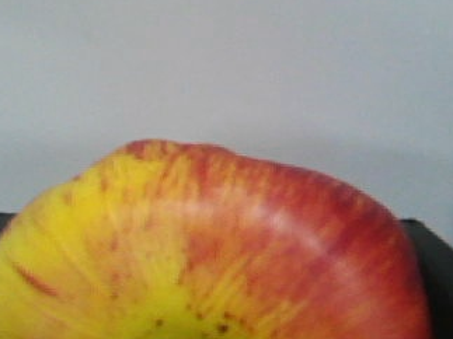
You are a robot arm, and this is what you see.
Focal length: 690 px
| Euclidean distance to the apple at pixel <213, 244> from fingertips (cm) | 3 |
